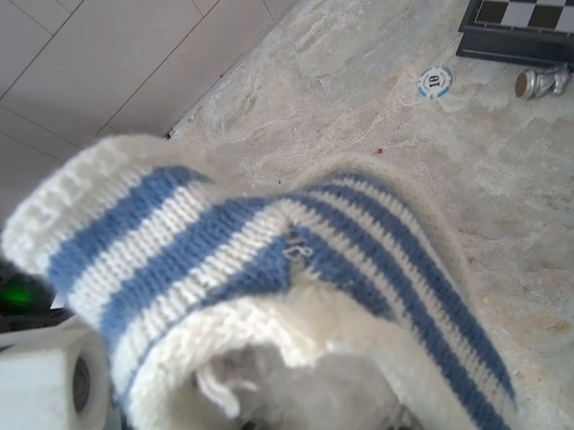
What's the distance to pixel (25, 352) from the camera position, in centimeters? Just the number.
10.3

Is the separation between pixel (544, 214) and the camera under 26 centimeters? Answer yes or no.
no

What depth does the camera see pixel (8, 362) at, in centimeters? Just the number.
10.0

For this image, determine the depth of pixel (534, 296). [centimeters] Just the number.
31.0

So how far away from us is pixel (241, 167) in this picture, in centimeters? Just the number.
51.7

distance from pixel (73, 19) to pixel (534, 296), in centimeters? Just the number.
65.8

